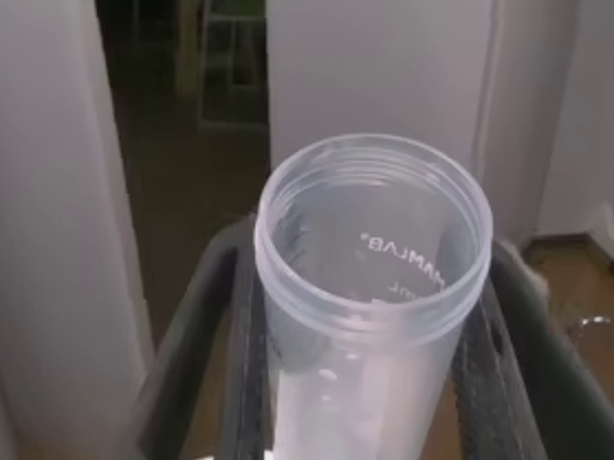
Is the point at column 40, row 315 nearer the camera than the point at column 245, row 9, or is it the reverse?
Answer: The point at column 40, row 315.
From this vantage point, how far off is the point at column 331, row 230?
Answer: About 0.13 metres.
Next, the distance between the point at column 225, row 137 and the point at column 245, row 18.
Answer: About 0.39 metres.
How much distance separates the camera from the point at column 245, row 179?
Answer: About 2.16 metres.
What depth would a depth sensor at the camera report for the point at column 146, row 130?
Answer: About 2.42 metres.
How far is the point at column 40, row 315 away from the point at column 245, row 9?
Answer: About 1.60 metres.
